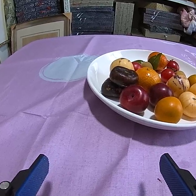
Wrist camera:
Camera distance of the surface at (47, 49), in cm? Approximately 49.7 cm.
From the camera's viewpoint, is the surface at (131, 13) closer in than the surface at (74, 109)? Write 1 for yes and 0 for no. 0
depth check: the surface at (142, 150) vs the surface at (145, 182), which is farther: The surface at (142, 150).
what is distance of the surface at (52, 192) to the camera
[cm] Approximately 12.6 cm.
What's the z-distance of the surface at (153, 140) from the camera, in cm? Approximately 17.6 cm.
